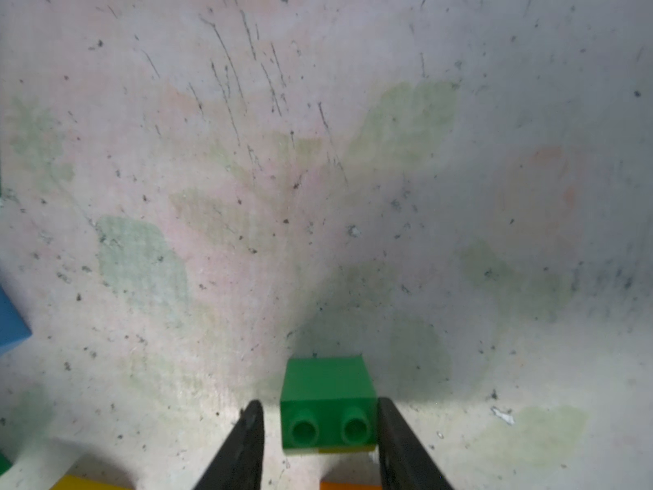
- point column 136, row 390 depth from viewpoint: 0.113 metres
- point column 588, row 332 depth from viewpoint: 0.121 metres
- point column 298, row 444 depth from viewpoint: 0.081 metres
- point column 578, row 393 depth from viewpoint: 0.122 metres
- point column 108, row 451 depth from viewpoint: 0.113 metres
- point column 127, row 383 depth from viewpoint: 0.113 metres
